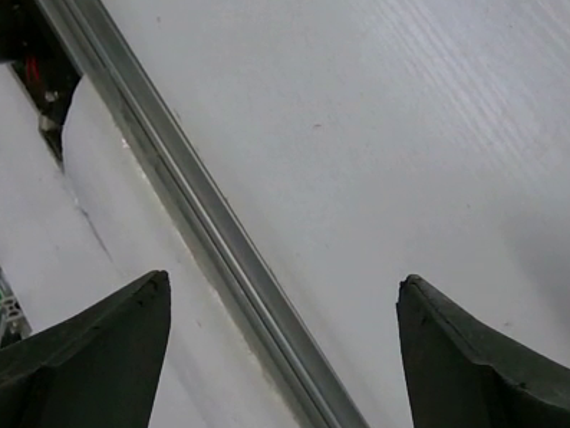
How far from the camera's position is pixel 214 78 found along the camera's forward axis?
14.76 inches

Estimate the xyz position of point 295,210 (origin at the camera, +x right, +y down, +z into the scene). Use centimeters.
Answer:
(0.7, -0.2, 35.4)

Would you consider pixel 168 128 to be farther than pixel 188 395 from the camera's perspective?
No

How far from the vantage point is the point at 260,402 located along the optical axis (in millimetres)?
434

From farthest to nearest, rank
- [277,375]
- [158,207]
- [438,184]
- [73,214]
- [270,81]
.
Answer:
1. [73,214]
2. [158,207]
3. [277,375]
4. [270,81]
5. [438,184]

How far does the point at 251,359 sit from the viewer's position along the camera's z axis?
0.426 metres

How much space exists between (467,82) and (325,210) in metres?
0.119

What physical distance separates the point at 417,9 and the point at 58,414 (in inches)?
9.03

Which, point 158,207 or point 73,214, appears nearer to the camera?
point 158,207

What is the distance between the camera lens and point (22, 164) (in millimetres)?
681

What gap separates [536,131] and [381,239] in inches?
4.17

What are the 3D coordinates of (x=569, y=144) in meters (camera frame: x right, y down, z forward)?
(0.115, -0.028, 0.222)

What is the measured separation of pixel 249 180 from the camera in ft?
1.245

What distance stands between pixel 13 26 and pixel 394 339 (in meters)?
0.445

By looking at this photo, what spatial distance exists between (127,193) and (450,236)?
311 mm

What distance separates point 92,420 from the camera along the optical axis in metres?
0.099

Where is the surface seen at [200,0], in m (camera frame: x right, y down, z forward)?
(-0.054, -0.137, 0.363)

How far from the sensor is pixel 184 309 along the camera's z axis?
47.8cm

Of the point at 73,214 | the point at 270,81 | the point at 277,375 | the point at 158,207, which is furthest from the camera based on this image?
the point at 73,214

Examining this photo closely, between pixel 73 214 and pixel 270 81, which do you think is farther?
pixel 73 214

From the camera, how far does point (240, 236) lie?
1.333 ft

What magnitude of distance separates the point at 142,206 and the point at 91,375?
39.2 centimetres

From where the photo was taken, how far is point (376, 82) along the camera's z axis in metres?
0.282
